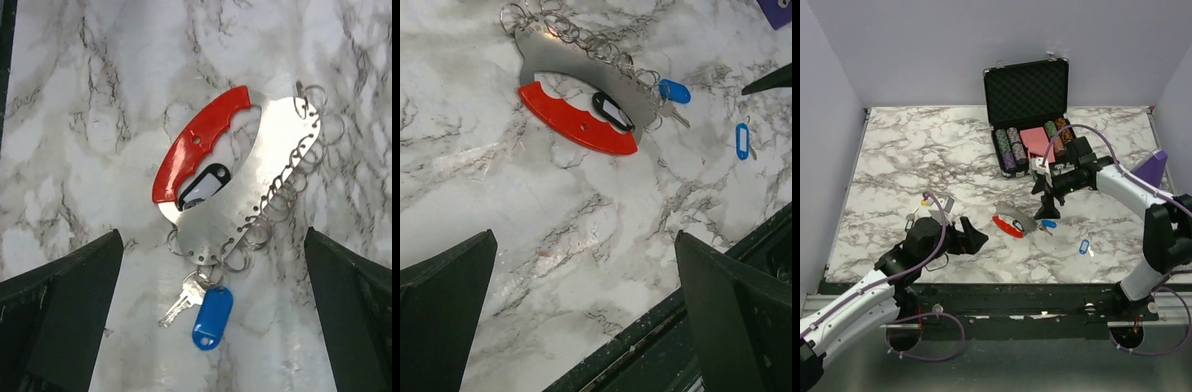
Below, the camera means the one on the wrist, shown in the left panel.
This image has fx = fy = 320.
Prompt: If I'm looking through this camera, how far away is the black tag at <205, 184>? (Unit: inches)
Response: 9.9 in.

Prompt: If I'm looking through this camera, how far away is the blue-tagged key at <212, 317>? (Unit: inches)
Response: 9.4 in.

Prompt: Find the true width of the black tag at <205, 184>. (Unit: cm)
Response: 1.8 cm.

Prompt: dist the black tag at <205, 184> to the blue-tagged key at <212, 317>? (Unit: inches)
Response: 4.0 in.

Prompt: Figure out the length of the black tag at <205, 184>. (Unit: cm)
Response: 4.9 cm.

